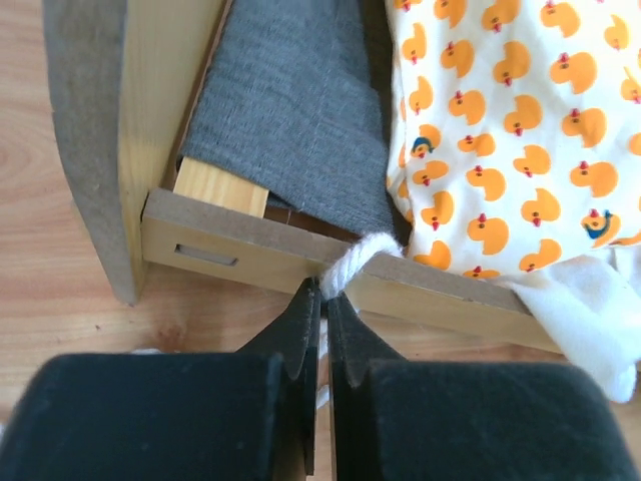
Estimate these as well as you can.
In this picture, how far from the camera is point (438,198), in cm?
16.3

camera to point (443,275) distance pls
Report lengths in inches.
5.7

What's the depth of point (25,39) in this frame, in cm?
20.6

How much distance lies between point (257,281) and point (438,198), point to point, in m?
0.082

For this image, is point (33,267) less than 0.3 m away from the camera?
Yes.

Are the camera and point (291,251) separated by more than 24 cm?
No.

